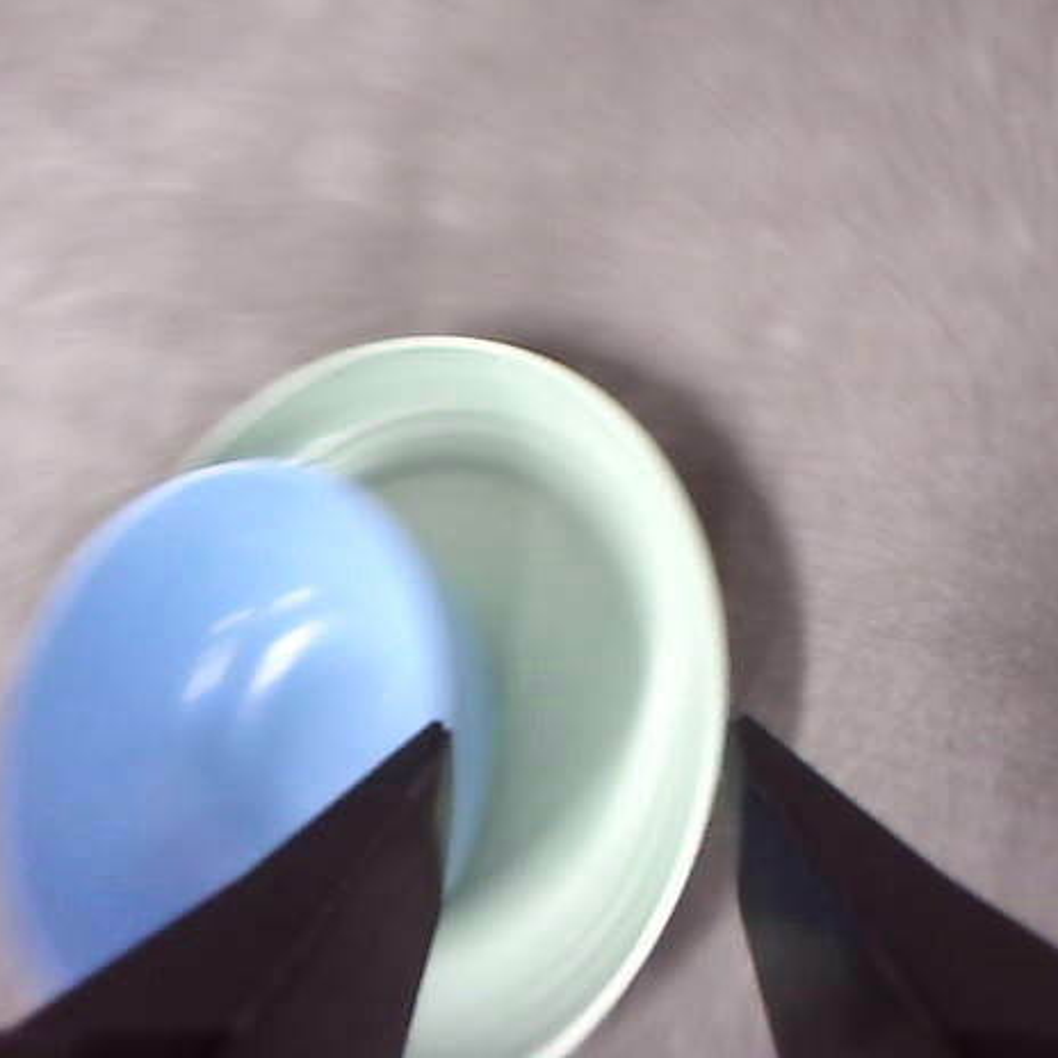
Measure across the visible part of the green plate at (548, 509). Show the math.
Real size ≈ 17.5 cm
Edge pixels: (388, 343), (626, 982)
Size in the image = √((626 − 388)² + (982 − 343)²) = 682 px
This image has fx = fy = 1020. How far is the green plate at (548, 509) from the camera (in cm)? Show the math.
Depth = focal length × real size ÷ size in the image = 1020 × 17.5 ÷ 682 = 26.2 cm
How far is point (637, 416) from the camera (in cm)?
27.7
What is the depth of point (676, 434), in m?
0.270
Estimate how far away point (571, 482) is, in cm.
27.3
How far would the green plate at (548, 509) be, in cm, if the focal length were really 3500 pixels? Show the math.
Depth = focal length × real size ÷ size in the image = 3500 × 17.5 ÷ 682 = 89.8 cm
